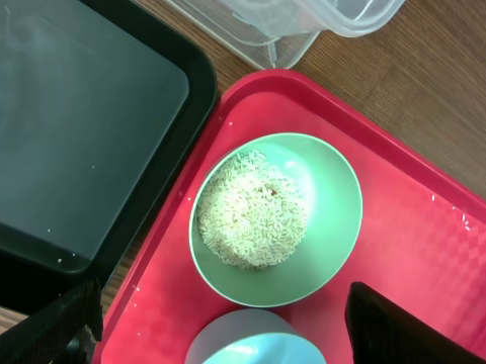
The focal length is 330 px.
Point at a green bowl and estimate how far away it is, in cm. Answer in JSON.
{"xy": [269, 287], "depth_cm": 24.1}
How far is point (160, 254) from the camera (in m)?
0.246
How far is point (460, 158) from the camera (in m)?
0.295
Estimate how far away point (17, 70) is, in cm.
19.3
